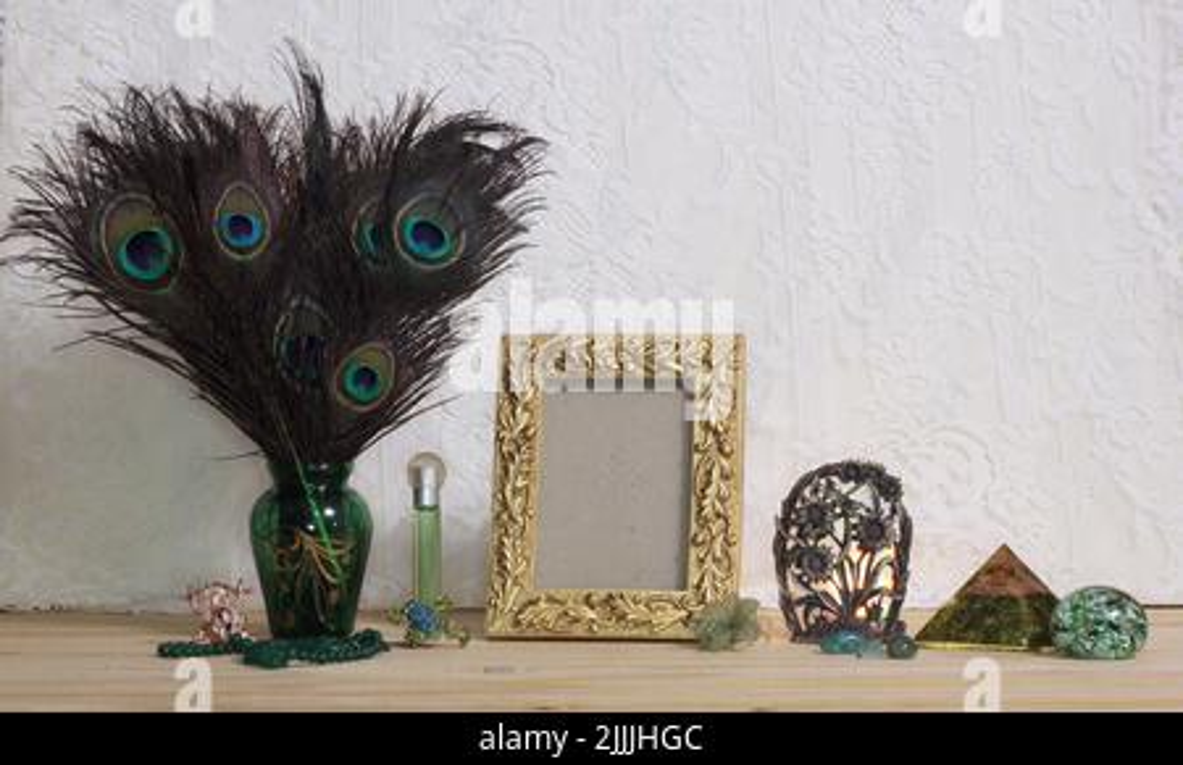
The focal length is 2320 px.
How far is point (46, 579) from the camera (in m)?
1.77
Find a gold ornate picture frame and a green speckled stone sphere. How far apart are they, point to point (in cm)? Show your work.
Gold ornate picture frame: at (703, 477), depth ≈ 161.4 cm
Green speckled stone sphere: at (1100, 624), depth ≈ 153.9 cm
Gap in the image plane ≈ 27.6 cm
Depth gap = 161.4 - 153.9 = 7.5 cm
Total distance = √(gap in the image plane² + depth gap²) = √(27.6² + 7.5²) = 28.6 cm
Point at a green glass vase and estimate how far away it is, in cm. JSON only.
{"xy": [311, 550], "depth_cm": 155.2}
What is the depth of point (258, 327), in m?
1.53
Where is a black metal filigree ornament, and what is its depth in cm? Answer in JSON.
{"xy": [842, 553], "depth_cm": 158.2}
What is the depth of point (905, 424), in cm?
177.6
